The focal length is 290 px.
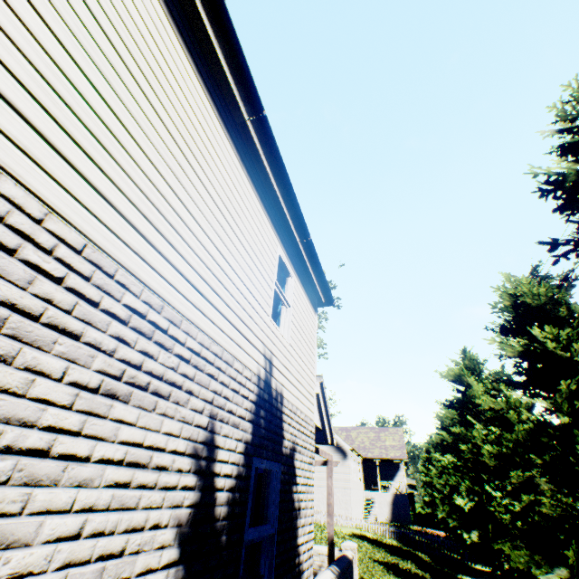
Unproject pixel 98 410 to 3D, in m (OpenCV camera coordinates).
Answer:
(-1.17, 0.74, 1.77)

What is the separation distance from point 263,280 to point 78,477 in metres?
3.33

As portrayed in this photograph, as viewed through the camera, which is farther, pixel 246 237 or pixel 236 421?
pixel 246 237

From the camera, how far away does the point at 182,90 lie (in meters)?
3.08

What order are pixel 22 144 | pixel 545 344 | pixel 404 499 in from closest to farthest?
1. pixel 22 144
2. pixel 545 344
3. pixel 404 499

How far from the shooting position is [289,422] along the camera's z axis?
4.95 metres

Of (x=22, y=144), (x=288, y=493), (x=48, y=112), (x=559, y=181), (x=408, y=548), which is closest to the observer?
(x=22, y=144)

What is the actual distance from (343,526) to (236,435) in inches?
1075

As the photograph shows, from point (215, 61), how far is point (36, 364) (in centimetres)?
402

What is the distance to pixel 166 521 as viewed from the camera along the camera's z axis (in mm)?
2168

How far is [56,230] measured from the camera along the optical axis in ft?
5.48

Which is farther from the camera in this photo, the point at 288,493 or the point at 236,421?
the point at 288,493

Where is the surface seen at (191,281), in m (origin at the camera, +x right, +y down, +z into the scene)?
(-0.96, -0.07, 2.82)

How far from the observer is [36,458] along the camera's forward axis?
1.44 meters

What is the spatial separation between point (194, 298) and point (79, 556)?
1.88 metres

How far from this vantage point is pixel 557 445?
286 inches

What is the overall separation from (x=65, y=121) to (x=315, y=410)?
6.42 metres

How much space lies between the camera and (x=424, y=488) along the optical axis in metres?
51.5

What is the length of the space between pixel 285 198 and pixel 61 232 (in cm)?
417

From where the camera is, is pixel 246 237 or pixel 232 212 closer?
pixel 232 212

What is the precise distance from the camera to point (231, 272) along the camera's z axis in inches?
142

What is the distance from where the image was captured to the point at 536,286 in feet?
30.8

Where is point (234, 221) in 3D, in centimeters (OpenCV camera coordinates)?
(-74, -92, 389)
